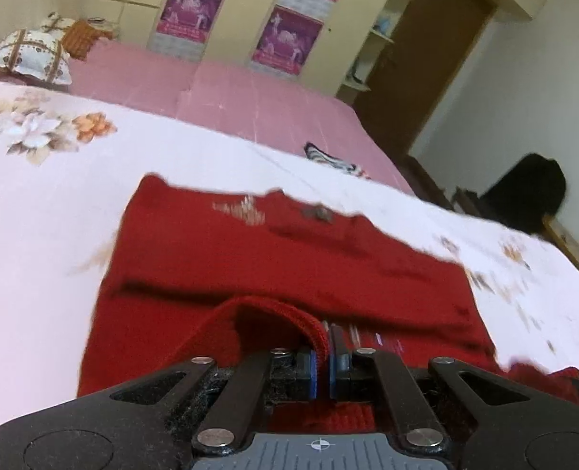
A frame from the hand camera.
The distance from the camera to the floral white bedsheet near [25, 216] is 0.27 m.
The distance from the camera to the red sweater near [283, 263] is 0.33 m.
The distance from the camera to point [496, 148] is 2.56 m.
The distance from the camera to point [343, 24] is 2.28 m.
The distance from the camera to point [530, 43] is 2.24 m.
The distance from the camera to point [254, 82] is 1.76 m.
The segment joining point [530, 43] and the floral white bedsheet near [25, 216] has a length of 3.48 m.
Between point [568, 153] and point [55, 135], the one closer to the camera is point [55, 135].
